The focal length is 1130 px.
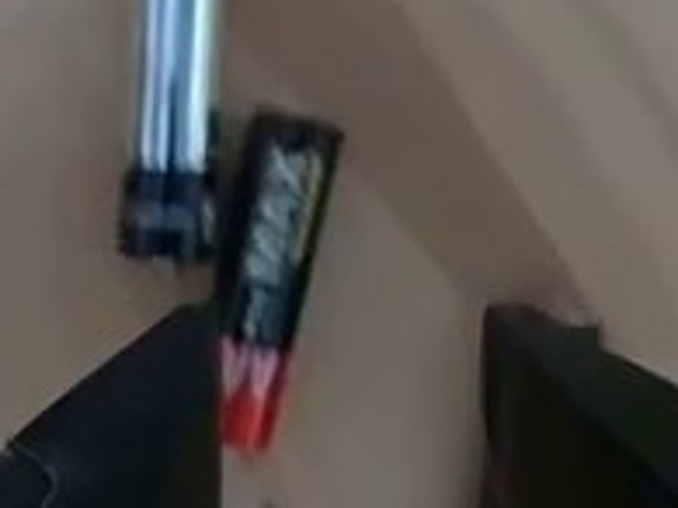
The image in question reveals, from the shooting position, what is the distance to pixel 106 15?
0.17 m

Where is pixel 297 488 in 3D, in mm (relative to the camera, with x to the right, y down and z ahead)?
(-7, 36, 178)

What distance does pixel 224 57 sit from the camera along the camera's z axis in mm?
171

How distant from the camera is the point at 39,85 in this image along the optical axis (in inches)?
6.61

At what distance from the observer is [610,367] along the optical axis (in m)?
0.09

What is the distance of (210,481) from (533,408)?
0.03 meters

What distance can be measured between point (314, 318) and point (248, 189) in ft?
0.08

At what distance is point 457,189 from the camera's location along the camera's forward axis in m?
0.18

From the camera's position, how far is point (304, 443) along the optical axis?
17.7cm

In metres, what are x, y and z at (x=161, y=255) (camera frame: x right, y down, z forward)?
(-0.026, 0.000, 0.162)

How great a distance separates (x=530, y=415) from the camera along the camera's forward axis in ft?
0.31

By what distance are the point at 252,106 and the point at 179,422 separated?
0.329 ft

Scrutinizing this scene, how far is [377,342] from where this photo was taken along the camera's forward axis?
178mm

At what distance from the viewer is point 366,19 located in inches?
6.85

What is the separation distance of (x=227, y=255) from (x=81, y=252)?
0.91 inches

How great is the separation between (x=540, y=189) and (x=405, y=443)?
45 mm

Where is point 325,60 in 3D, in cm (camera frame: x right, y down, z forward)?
(-0.2, -3.0, 17.4)

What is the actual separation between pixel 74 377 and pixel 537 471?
0.10 metres
